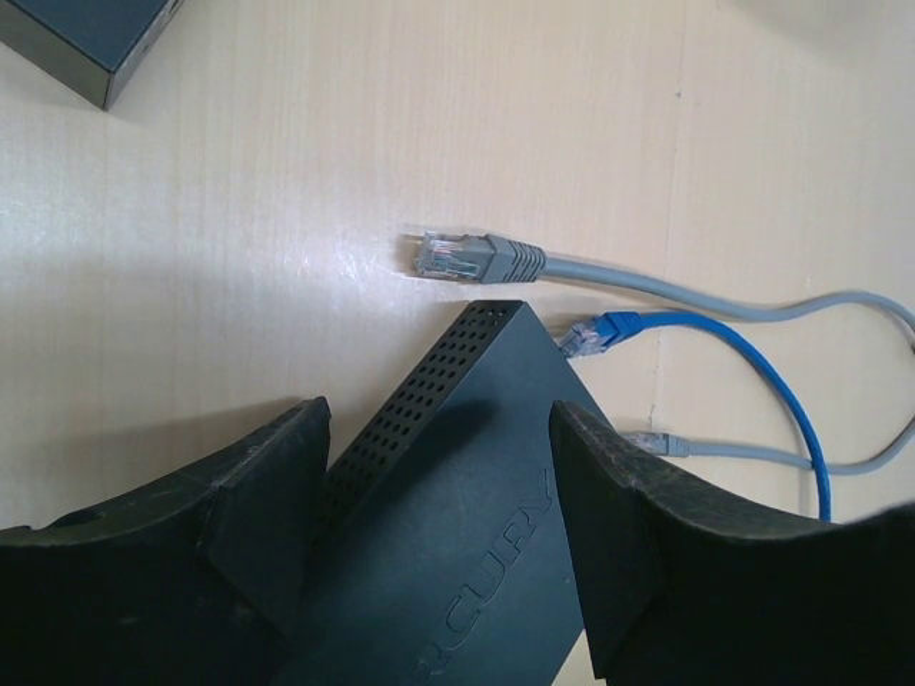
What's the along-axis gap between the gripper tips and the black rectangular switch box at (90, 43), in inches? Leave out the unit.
0.8
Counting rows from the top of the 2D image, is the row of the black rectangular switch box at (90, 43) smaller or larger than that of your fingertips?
smaller
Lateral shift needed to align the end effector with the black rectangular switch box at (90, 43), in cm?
5.8 to the left
